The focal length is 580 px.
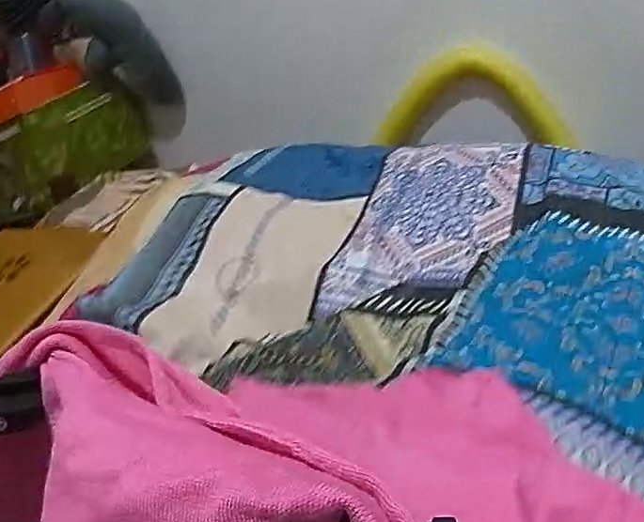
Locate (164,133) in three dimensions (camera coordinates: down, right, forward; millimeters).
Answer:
(-423, -502, 1802)

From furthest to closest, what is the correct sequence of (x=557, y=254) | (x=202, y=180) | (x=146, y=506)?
1. (x=202, y=180)
2. (x=557, y=254)
3. (x=146, y=506)

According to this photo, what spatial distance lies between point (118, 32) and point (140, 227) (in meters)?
1.030

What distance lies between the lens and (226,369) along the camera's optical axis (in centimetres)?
49.2

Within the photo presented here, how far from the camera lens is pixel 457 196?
0.602 meters

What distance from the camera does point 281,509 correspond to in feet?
0.361

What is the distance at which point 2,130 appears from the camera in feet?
4.626

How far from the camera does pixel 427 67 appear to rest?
136.8cm

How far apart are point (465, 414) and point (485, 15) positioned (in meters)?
1.177

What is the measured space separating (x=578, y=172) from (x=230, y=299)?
392mm

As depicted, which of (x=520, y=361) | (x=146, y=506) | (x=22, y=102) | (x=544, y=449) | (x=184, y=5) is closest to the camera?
(x=146, y=506)

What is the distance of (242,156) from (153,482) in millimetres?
743

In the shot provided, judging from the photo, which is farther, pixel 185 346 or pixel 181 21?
pixel 181 21

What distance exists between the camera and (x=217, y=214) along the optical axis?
69.2 cm

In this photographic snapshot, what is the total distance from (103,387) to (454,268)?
1.251ft

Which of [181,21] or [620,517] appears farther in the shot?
[181,21]

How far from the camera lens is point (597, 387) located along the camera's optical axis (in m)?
0.348

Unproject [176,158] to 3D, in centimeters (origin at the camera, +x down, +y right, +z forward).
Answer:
(-34.7, -47.2, 184.1)

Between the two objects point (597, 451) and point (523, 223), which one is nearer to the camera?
point (597, 451)

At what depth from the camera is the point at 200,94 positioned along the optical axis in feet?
5.494

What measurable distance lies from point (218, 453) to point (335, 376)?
31.9 cm

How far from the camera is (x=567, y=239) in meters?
0.516

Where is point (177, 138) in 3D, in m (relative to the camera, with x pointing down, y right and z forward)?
(-0.403, -0.460, 1.797)
